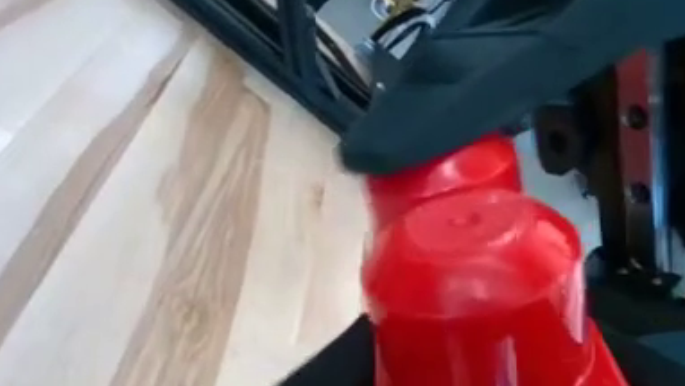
Between pixel (598, 273) and pixel (207, 173), the one that lies farther from the camera is pixel (207, 173).
Pixel (42, 70) lies at roughly 13.7 inches from the camera.
Of pixel (476, 128) and pixel (407, 354), the camera is farther from pixel (476, 128).
The distance from the camera to pixel (9, 227) is 11.0 inches.
Measured from the camera, pixel (4, 219) is 11.0 inches away.
From pixel (407, 354) to pixel (476, 128) it is 1.5 inches.
